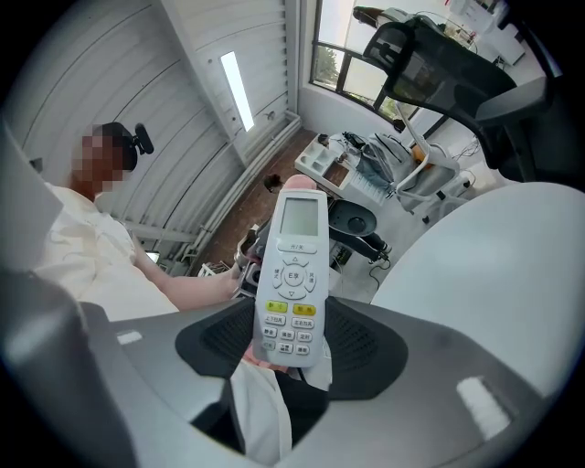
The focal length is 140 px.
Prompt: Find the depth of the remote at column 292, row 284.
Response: Roughly 9.5 centimeters

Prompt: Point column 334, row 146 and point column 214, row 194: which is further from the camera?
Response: Point column 214, row 194

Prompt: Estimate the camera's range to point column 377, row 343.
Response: Roughly 4.3 centimeters

